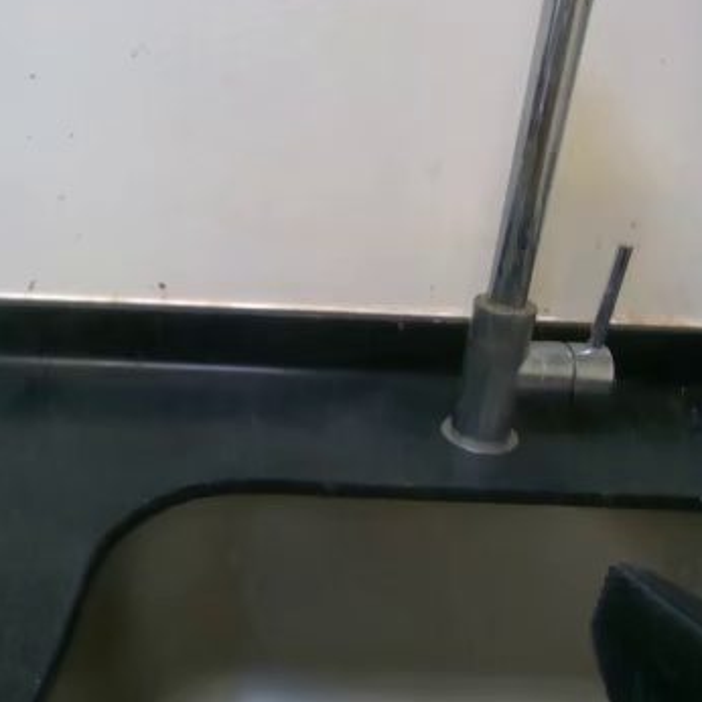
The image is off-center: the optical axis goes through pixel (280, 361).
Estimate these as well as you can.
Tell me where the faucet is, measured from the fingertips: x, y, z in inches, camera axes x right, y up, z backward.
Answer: (5.4, 1.1, -11.6)
